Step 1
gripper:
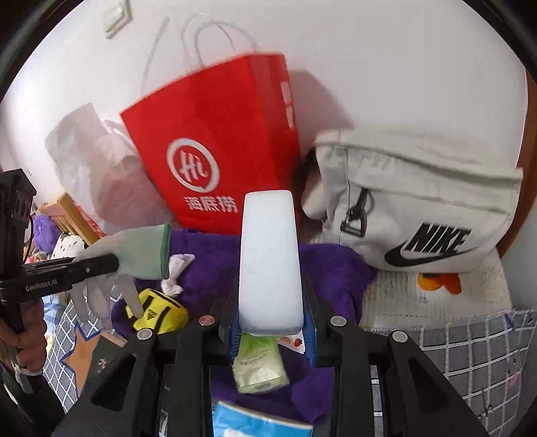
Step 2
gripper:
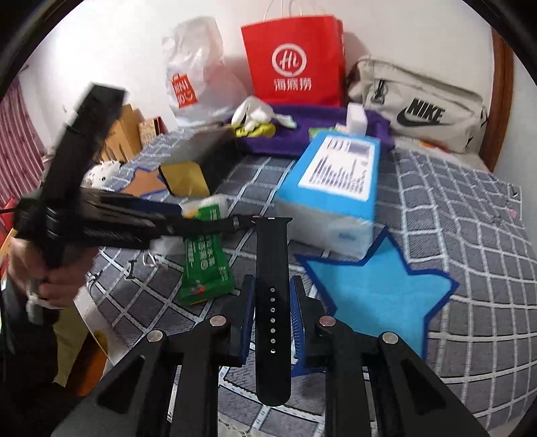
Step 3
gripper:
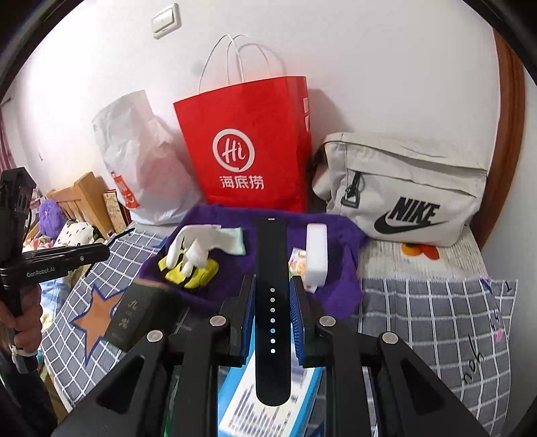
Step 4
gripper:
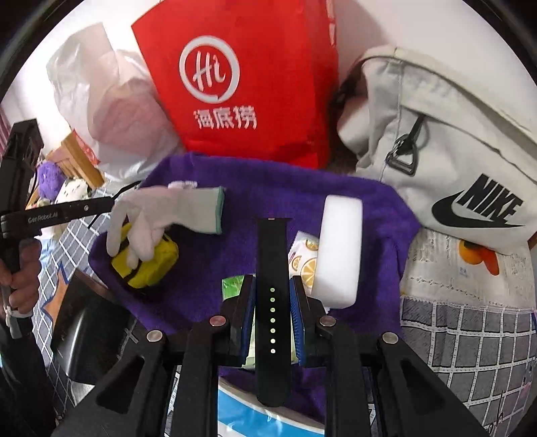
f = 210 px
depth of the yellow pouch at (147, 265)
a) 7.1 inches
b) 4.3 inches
a)
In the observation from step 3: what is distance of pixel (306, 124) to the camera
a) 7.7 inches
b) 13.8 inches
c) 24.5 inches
b)
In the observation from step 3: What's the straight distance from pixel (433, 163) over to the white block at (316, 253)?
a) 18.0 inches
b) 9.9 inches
b)
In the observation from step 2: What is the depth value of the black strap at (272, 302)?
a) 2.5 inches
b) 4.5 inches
b)
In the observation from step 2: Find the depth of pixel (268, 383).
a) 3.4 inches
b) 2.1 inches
a)
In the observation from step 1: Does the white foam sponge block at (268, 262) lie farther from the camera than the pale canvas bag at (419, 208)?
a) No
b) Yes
a)
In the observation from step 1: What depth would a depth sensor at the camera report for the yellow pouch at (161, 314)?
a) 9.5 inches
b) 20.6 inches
a)
